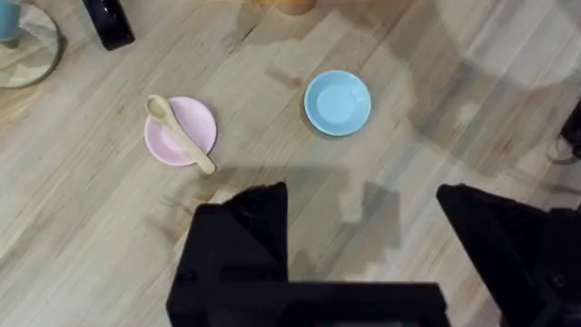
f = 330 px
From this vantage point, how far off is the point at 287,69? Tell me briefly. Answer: The depth of the point at 287,69 is 40.1 centimetres.
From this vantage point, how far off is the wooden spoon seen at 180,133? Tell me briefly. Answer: The depth of the wooden spoon seen at 180,133 is 37.0 centimetres.
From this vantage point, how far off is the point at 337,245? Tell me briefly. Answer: The depth of the point at 337,245 is 38.1 centimetres.
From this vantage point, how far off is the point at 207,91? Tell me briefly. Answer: The depth of the point at 207,91 is 39.1 centimetres.
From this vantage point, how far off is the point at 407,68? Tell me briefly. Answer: The depth of the point at 407,68 is 41.1 centimetres.
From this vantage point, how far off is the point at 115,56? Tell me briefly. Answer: The depth of the point at 115,56 is 38.8 centimetres.
